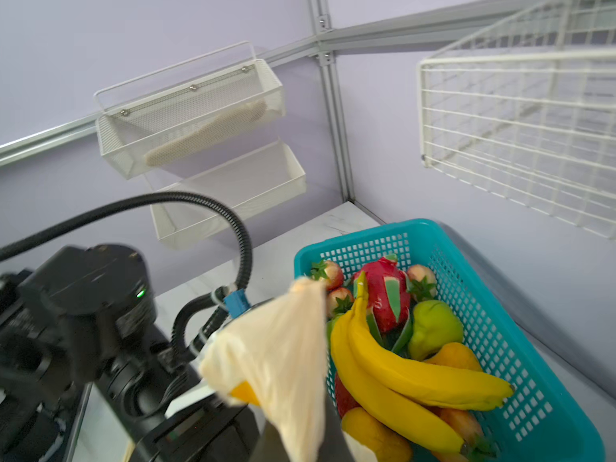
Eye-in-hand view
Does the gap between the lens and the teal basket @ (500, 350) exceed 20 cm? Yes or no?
Yes
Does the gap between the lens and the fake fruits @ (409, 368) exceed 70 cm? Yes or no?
No
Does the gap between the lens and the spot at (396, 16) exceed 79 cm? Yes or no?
No
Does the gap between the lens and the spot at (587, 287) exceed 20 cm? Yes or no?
Yes
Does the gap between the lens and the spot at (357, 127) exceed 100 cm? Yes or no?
No
